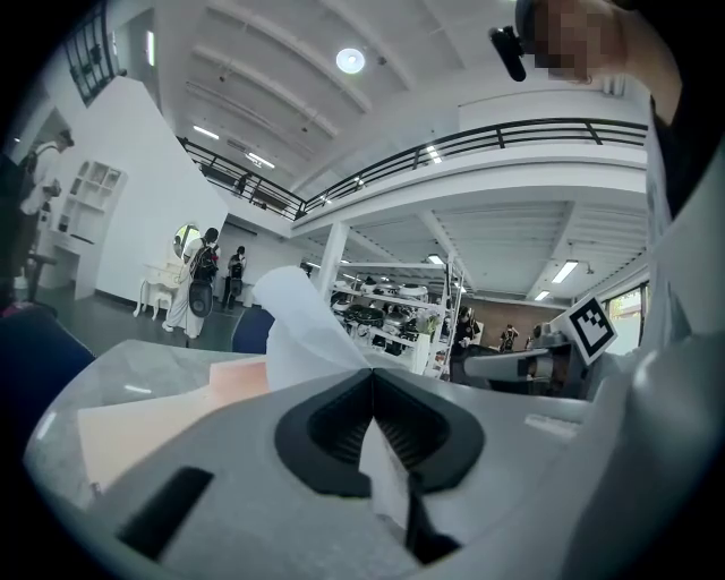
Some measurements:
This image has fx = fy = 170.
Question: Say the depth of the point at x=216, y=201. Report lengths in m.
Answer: 2.263m

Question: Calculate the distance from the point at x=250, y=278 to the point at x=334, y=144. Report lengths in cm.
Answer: 510.3cm

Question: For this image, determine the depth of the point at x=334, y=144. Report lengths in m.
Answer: 4.703m

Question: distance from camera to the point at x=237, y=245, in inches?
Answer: 164.1in

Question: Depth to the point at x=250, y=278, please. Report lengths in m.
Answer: 4.565m

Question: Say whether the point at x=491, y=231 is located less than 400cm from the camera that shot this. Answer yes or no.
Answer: Yes

